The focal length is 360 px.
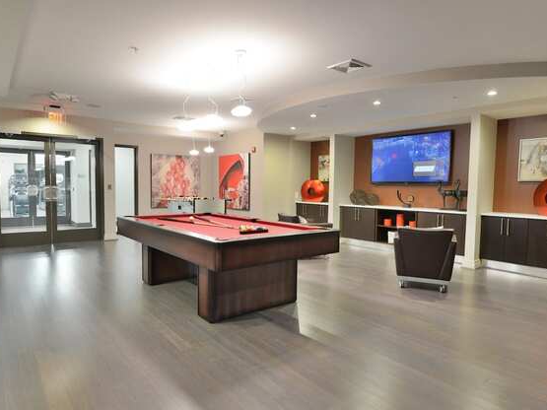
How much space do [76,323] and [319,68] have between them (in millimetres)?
3928

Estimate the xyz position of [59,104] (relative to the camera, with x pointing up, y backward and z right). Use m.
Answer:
(1.89, -6.67, -4.04)

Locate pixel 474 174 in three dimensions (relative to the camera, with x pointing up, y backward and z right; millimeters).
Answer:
(501, -6150, 3345)

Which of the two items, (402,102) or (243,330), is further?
(402,102)

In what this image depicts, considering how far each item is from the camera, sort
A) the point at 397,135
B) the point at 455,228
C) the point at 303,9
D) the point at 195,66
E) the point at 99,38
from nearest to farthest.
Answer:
the point at 303,9
the point at 99,38
the point at 195,66
the point at 455,228
the point at 397,135

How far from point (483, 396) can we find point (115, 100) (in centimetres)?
648

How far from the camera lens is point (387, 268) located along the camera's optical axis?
6.04 m

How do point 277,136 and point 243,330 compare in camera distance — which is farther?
point 277,136

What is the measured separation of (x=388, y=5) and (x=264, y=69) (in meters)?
1.94

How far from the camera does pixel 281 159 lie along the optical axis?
9.19 metres

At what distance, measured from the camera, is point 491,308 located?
4.14 m

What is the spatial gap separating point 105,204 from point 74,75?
4003 millimetres

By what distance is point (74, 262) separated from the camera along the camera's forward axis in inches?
232

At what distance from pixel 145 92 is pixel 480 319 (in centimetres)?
551

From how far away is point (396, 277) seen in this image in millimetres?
5428

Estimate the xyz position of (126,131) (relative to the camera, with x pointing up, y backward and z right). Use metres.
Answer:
(1.77, -8.60, -3.55)

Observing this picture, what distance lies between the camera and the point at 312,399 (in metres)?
2.28

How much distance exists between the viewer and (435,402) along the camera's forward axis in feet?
7.55

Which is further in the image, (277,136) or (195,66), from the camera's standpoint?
(277,136)

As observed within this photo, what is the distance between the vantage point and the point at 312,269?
584 centimetres

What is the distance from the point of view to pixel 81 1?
9.34 feet

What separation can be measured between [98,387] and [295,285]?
2.38m

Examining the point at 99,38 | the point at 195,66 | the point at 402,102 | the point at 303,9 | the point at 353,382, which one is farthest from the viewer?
the point at 402,102
